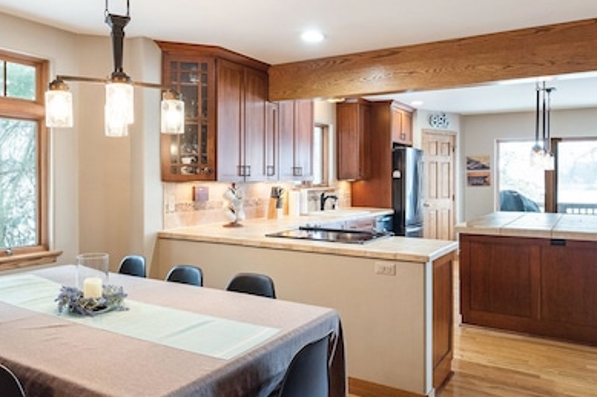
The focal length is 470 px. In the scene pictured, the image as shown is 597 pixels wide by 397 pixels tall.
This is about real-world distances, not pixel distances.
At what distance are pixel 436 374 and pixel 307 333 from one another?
155 centimetres

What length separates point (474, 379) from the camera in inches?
130

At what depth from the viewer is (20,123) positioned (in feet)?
11.1

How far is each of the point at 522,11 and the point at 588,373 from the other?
2518mm

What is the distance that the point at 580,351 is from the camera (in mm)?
3826

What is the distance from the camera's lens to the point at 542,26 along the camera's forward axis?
324cm

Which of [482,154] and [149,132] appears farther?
[482,154]

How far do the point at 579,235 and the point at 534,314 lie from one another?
772mm

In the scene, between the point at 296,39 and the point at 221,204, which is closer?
the point at 296,39

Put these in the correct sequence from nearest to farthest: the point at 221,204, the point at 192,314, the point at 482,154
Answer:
the point at 192,314
the point at 221,204
the point at 482,154

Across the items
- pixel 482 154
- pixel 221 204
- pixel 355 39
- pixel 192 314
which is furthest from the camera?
pixel 482 154

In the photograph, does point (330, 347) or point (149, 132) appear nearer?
point (330, 347)

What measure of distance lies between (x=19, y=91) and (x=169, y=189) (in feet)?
4.30

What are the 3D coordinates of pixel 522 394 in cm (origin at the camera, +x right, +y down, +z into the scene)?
(141, 124, 306)

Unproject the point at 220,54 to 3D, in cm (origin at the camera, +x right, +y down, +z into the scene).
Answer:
(-65, -121, 388)

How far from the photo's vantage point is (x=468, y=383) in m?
3.22

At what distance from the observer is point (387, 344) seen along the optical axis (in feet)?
9.71

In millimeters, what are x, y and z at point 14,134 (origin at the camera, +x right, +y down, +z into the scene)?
(-2059, -470, 3352)

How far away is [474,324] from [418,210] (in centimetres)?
230

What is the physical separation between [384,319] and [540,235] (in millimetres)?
1886

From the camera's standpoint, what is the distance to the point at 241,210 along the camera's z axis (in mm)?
4367

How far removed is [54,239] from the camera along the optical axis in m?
3.56

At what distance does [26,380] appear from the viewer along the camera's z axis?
1404 millimetres
